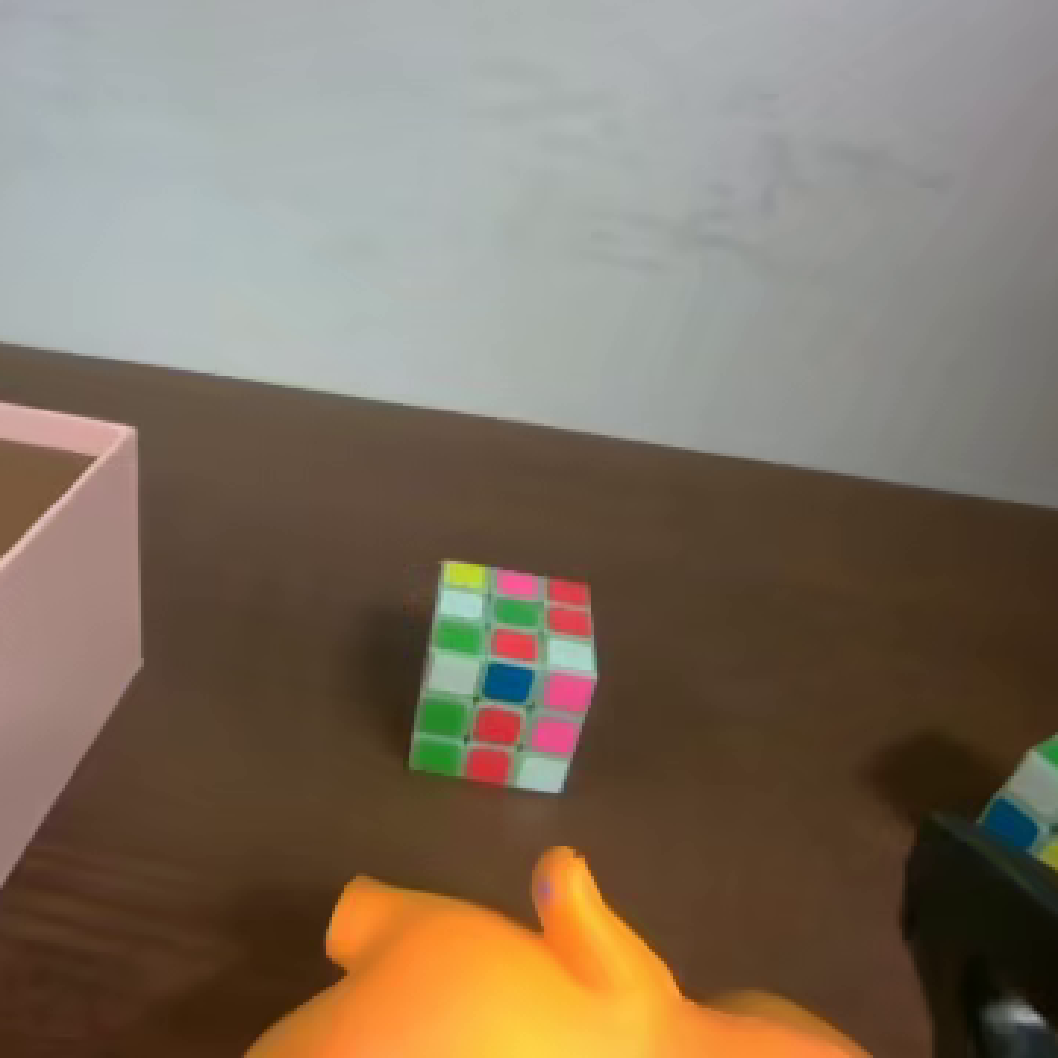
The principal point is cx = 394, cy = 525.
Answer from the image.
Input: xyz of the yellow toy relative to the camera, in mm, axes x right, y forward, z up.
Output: (15, 204, -99)
